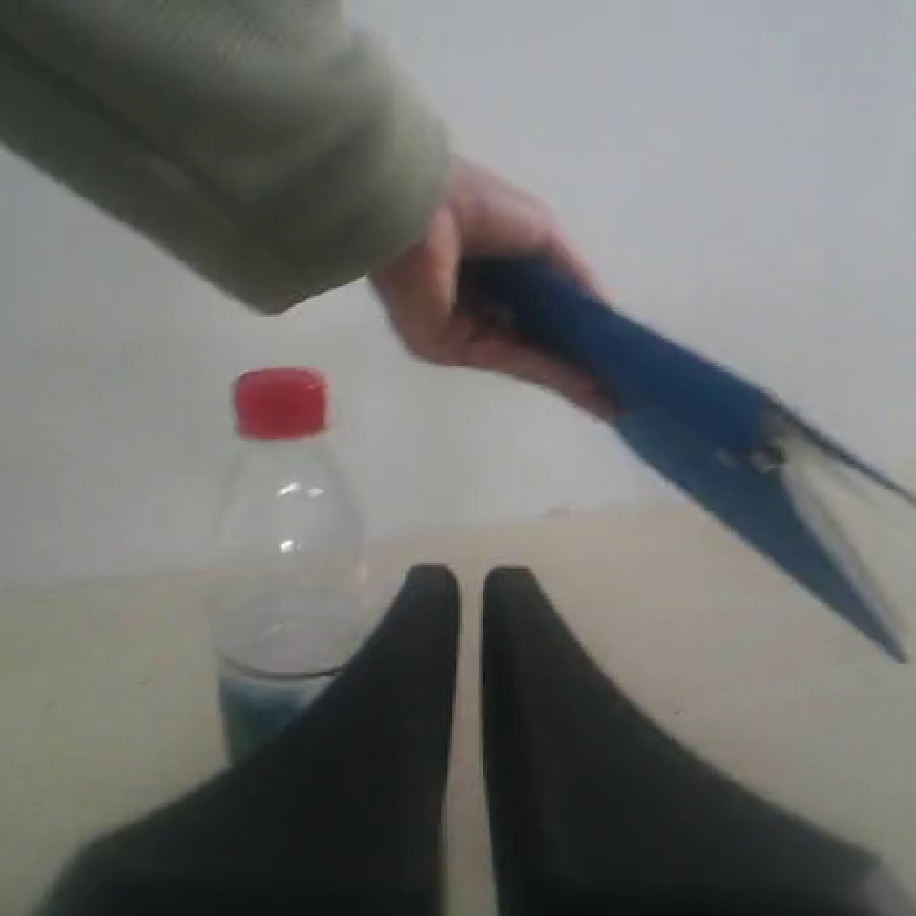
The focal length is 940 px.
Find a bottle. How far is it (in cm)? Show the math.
Position in the image: (291, 602)
Edges: (223, 567), (363, 553)
Apparent span = √((363 - 223)² + (567 - 553)²) = 141 px
Physical span ≈ 5.2 cm
Distance = focal length × physical span / apparent span = 940 × 5.2 / 141 = 34.7 cm
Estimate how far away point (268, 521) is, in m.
0.338
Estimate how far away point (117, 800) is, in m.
0.469
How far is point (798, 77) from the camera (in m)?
0.740
